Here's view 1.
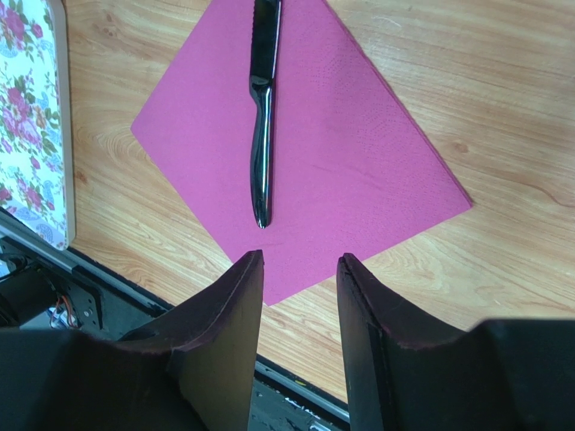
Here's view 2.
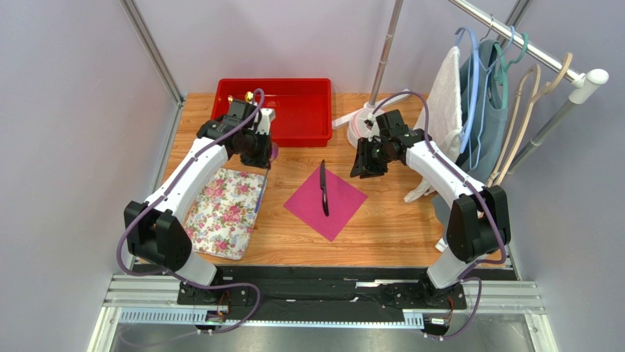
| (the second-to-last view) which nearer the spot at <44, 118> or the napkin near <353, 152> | the napkin near <353, 152> |
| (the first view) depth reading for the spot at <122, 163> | 37.0cm |
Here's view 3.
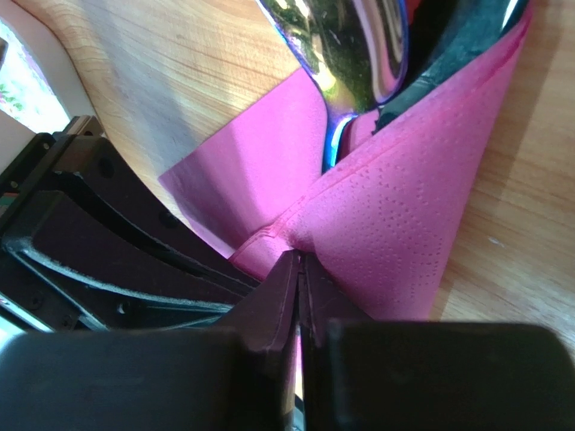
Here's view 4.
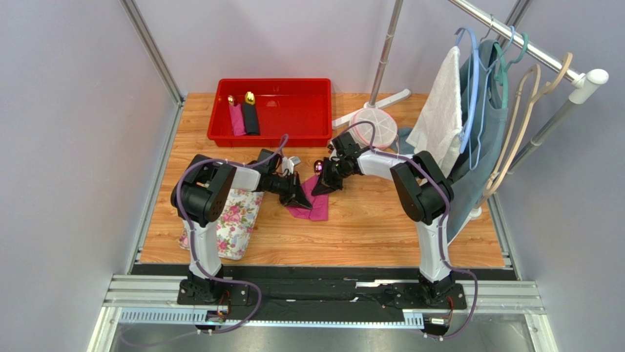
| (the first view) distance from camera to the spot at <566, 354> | 3.1cm |
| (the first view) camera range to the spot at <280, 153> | 27.5cm |
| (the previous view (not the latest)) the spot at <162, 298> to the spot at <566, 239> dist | 13.0cm |
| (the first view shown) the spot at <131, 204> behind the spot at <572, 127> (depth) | 20.8cm |
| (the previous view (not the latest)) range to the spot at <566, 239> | 7.1cm |
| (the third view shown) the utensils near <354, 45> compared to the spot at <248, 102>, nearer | the utensils near <354, 45> |
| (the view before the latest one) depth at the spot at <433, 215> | 8.7cm |
